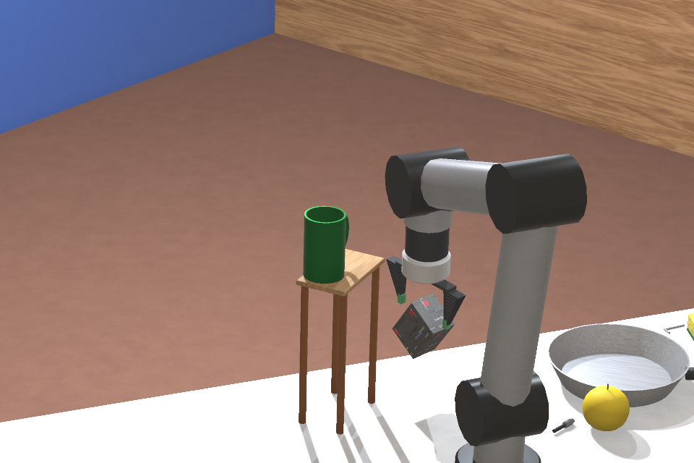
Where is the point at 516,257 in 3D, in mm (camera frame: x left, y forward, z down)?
(-243, 2937, 37)

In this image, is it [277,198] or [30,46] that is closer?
[277,198]

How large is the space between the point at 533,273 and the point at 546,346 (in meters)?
0.653

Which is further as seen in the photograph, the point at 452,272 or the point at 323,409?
the point at 452,272

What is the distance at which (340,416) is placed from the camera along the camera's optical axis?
10.733 ft

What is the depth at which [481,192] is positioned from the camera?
298.9 centimetres

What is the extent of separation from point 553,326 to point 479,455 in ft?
7.731

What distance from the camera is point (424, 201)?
125.69 inches

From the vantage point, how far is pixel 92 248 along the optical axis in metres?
5.833

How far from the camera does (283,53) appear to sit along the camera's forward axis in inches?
289.75

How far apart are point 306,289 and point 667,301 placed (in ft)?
8.487

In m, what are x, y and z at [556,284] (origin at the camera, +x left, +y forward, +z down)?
(-0.582, 5.696, 0.148)

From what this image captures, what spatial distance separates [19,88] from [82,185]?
1.806 ft

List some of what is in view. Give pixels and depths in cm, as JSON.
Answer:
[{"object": "mug", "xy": [324, 244], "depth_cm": 316.5}, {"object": "box", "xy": [421, 326], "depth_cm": 332.6}]

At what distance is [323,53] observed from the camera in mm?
7371

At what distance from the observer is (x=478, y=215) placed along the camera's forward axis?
6108 millimetres

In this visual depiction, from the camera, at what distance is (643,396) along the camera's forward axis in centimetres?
336.8

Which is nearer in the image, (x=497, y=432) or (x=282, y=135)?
(x=497, y=432)
